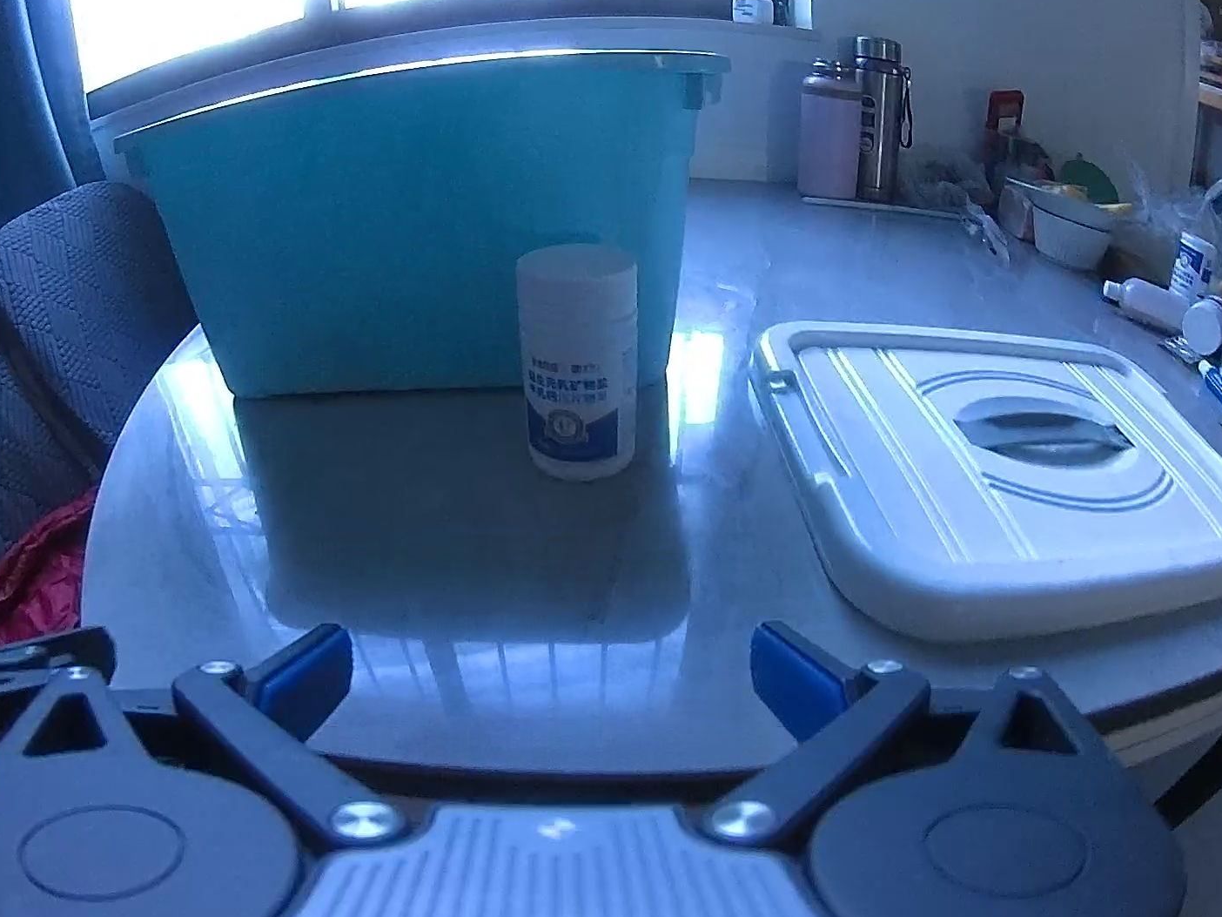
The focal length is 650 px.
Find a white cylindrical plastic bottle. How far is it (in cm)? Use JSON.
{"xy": [577, 361], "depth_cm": 24.5}
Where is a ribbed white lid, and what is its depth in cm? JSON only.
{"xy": [996, 467], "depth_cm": 25.6}
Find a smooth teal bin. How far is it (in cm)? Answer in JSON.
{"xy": [423, 239], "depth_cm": 28.2}
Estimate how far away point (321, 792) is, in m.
0.058
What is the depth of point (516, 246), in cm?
28.4
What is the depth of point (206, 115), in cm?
22.9
